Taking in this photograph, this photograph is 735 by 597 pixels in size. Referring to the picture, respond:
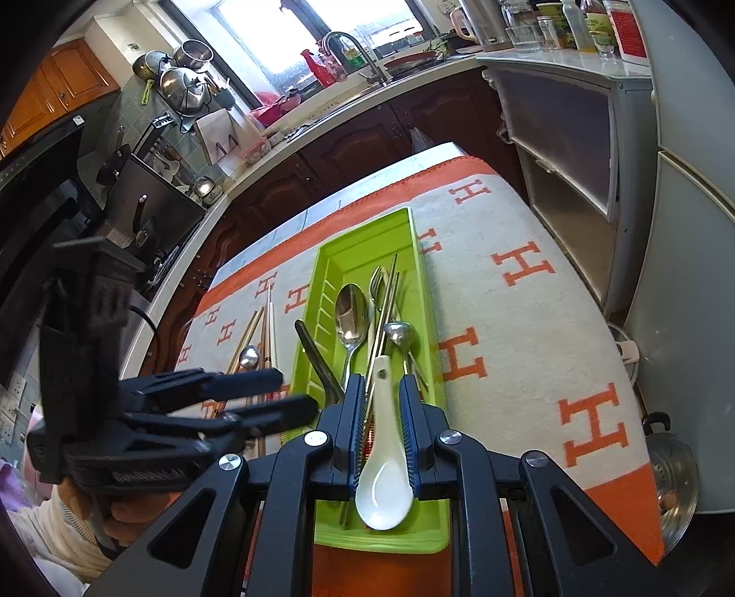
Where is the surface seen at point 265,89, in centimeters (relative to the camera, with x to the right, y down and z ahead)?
(-68.8, -134.9, 117.4)

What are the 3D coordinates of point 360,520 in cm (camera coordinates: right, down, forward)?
(-1.4, 14.9, 16.4)

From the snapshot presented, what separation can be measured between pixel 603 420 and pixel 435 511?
12.4 cm

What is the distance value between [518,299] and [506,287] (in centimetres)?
1.7

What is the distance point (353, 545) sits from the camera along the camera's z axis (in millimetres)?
119

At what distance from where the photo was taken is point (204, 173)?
1.01 metres

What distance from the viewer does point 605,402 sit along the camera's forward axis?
0.13 meters

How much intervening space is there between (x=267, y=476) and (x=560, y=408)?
172 mm

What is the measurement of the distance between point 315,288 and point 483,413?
0.20 meters

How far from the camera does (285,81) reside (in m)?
1.21

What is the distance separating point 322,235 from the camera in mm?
447

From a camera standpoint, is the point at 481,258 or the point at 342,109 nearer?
the point at 481,258

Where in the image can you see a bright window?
(272,32)

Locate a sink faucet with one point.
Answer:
(375,69)

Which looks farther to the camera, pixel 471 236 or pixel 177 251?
pixel 177 251

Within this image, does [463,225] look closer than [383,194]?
Yes

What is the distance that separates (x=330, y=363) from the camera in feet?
0.86

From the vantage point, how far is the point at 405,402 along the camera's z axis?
10.1cm

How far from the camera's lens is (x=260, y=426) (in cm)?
12.1
